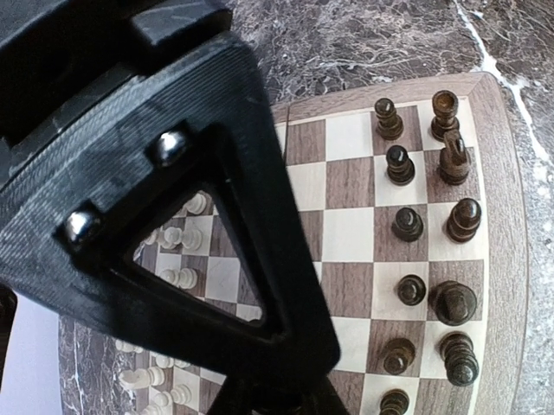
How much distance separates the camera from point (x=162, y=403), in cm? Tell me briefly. In this image, the depth of point (x=162, y=403) is roughly 20.5 centimetres.
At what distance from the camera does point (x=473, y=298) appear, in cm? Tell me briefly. Relative to the camera, point (x=473, y=298) sits at a depth of 8.4 centimetres.
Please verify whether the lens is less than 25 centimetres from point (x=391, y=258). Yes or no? Yes.
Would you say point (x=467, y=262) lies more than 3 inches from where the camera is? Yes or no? Yes.
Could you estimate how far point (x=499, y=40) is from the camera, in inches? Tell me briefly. The camera is separated from point (x=499, y=40) by 6.0 inches.
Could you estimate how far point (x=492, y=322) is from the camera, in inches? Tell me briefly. The distance between the lens and point (x=492, y=322) is 4.3 inches.
